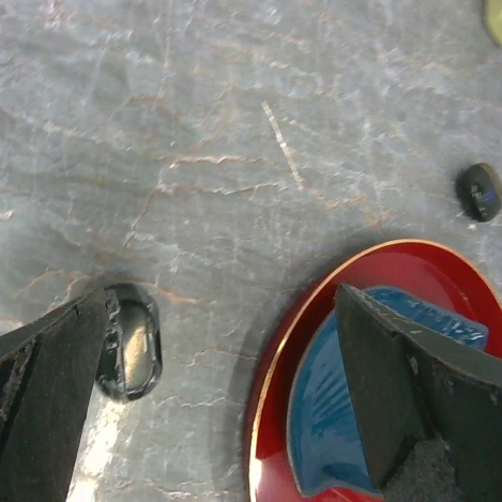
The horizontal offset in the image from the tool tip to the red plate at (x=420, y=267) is 6.8 in right.
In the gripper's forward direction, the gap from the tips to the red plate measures 5.5 in.
